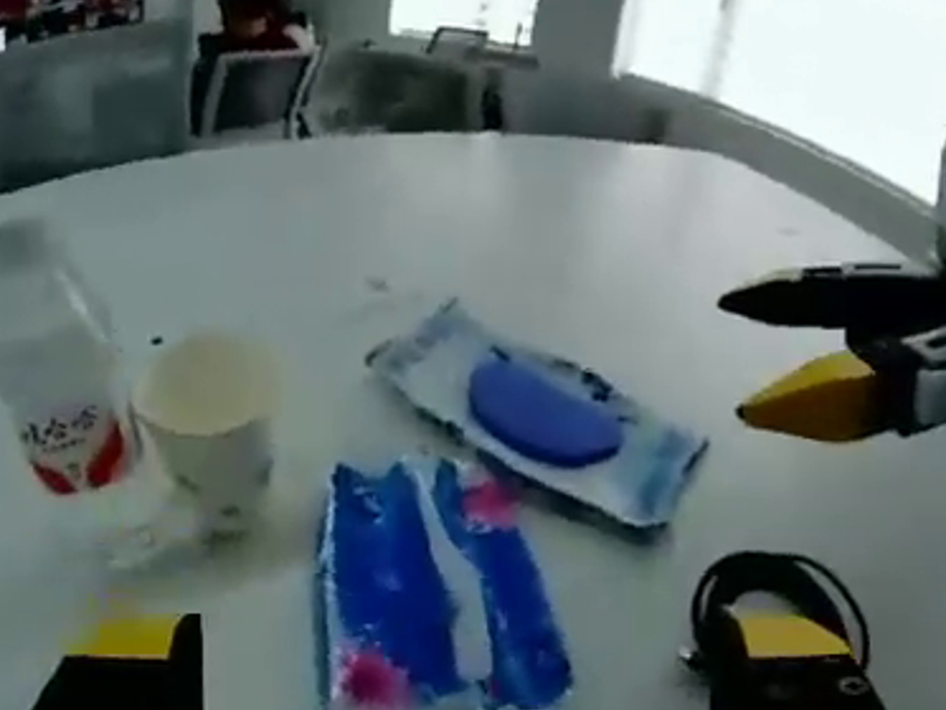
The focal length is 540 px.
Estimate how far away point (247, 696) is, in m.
0.182
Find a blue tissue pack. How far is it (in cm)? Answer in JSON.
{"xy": [429, 589], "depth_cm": 21.9}
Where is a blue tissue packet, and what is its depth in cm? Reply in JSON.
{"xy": [632, 488], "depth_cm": 30.3}
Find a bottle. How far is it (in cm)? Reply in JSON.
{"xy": [51, 353], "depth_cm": 14.8}
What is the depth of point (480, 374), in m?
0.357
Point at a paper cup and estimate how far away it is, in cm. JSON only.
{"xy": [209, 394], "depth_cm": 21.6}
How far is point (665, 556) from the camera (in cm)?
27.0
